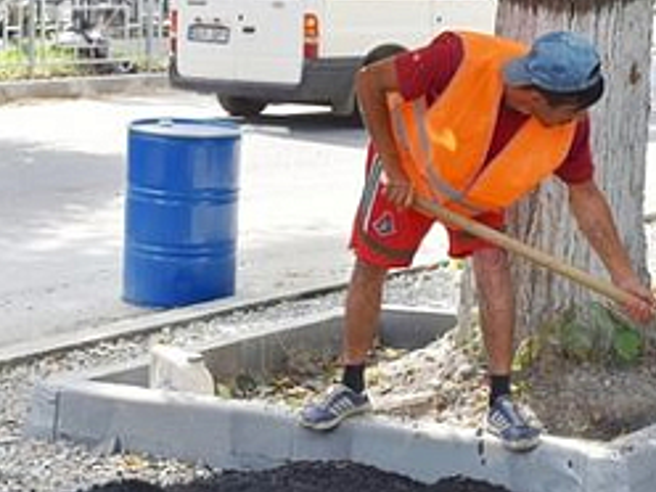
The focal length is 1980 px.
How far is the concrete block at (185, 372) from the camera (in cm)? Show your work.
Endpoints: (148, 368), (213, 376)
True size ≈ 22.8 cm
Size in the image = √((213 - 148)² + (376 - 368)²) = 65 px
Depth = focal length × true size / size in the image = 1980 × 22.8 / 65 = 694.5 cm
